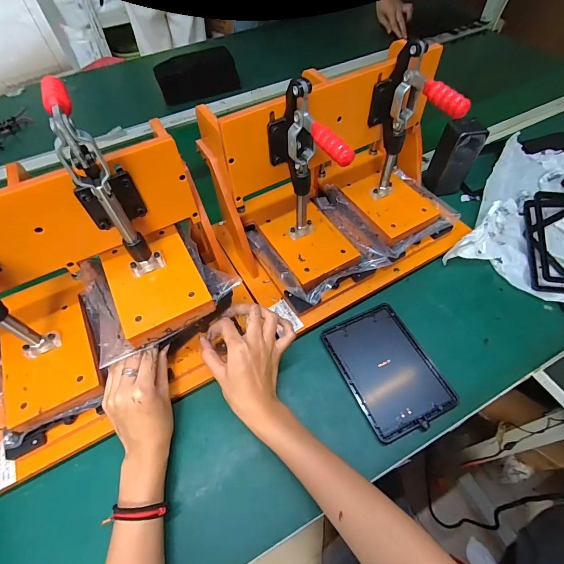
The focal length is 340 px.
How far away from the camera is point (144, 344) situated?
0.388 meters

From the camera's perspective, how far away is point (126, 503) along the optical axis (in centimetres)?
35.5

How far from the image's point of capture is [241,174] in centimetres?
42.9

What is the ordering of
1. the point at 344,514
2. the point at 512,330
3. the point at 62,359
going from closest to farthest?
1. the point at 344,514
2. the point at 62,359
3. the point at 512,330

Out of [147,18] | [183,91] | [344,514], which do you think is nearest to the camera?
[344,514]

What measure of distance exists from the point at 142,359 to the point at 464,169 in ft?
2.031

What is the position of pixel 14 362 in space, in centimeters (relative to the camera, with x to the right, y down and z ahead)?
(-33.4, 10.0, 41.8)

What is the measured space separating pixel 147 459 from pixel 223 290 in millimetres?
208

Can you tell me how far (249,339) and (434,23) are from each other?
133.1 cm

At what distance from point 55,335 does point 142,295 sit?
0.139 m

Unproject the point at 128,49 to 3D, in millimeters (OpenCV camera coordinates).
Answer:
(-964, -1459, 2102)

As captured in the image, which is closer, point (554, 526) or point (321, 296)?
point (321, 296)

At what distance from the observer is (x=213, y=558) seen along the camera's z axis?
1.186 ft

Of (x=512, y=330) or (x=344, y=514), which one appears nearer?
(x=344, y=514)

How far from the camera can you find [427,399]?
43.1cm

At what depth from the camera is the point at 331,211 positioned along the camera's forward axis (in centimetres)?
56.1

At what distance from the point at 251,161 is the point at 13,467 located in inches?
18.33

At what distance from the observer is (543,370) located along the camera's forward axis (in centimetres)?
44.0

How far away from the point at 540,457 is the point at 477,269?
0.780 meters

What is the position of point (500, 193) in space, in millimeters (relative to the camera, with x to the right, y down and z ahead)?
(404, -163, 619)

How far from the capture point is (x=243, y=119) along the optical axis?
1.229ft

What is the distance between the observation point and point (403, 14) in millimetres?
1019

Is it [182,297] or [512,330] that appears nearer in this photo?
[182,297]
